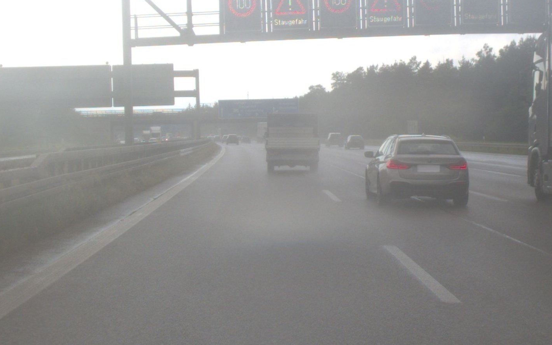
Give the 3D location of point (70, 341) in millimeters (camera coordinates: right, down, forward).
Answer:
(-1472, 1203, 9625)

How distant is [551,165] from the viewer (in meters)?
24.6

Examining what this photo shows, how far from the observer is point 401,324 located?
10481mm

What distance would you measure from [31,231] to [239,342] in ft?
29.7

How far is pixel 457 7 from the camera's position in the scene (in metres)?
53.2

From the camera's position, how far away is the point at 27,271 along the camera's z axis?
1443 centimetres

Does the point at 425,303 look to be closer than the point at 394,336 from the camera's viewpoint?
No

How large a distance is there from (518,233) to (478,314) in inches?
572

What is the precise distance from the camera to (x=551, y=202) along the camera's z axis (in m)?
24.7

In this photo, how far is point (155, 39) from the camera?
53.7 m

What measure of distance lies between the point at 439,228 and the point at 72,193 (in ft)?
22.9

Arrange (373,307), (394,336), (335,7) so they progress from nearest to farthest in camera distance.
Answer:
(394,336) → (373,307) → (335,7)

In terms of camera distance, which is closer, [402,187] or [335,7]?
[402,187]

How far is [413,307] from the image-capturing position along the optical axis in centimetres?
1151

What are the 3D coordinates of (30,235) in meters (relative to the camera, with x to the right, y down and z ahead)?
(-3.27, 0.83, 17.84)

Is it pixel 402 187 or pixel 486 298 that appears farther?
pixel 402 187

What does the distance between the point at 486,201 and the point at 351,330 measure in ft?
51.4

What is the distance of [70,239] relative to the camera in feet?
61.9

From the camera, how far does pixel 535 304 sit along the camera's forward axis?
1177 cm

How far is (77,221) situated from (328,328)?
1175 centimetres

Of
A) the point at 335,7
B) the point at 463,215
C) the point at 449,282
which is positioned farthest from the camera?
the point at 335,7

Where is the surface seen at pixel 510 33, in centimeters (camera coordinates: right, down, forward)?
(942, -554, 5367)

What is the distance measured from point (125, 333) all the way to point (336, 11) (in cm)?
4384
